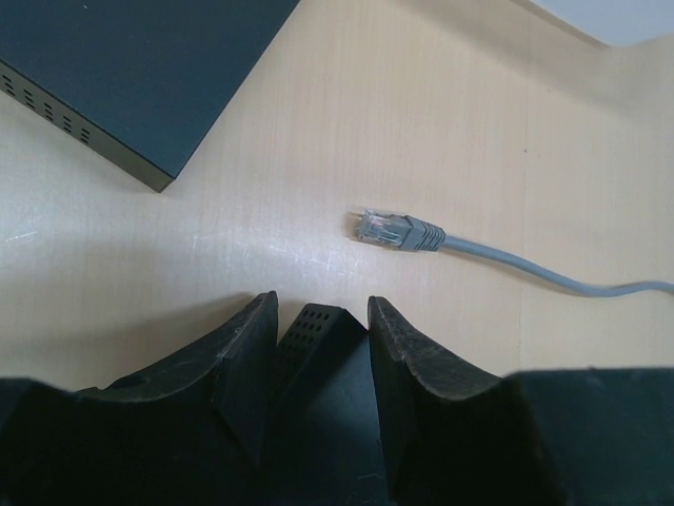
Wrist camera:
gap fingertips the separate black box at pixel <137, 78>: 4in
